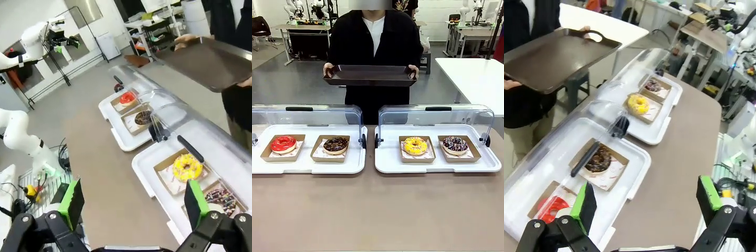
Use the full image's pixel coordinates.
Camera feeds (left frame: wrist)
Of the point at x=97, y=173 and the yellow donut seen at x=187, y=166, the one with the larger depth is the point at x=97, y=173.
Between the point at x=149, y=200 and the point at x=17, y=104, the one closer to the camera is the point at x=149, y=200.
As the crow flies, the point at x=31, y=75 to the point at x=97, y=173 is 13 ft.
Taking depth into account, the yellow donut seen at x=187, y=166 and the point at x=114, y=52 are 13 ft apart.
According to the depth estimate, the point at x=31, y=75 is 12 ft from the camera.
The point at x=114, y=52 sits 13 ft from the camera.
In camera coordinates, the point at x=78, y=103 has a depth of 10 ft.
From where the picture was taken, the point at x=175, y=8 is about 10 ft away.
